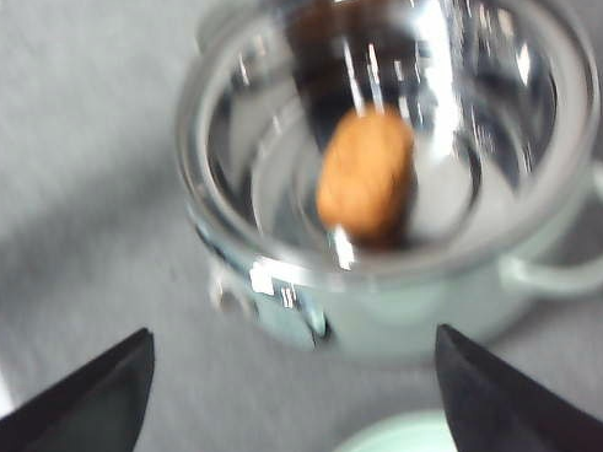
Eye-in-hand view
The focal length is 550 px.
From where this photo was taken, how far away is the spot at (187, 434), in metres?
~0.384 m
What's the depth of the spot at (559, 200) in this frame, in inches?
~10.5 in
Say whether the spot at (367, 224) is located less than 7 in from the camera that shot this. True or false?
False
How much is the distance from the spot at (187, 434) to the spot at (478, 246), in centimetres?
~24.3 cm
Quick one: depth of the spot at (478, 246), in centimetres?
~26.0 cm
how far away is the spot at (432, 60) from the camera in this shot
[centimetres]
~40.1 cm
